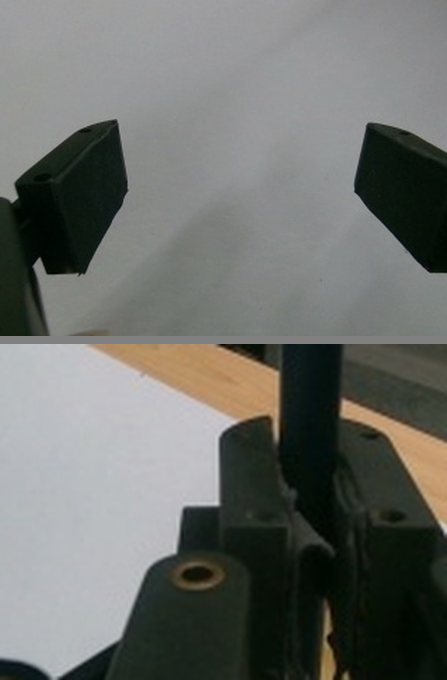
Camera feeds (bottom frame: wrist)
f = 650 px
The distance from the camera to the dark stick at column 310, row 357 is eighty-eight millimetres.
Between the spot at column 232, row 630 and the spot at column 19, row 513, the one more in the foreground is the spot at column 232, row 630.
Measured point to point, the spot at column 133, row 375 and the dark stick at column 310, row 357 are four hundred nineteen millimetres apart.
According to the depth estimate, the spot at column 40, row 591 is three hundred thirty-three millimetres from the camera.
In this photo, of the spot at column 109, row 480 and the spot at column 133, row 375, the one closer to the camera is the spot at column 109, row 480.
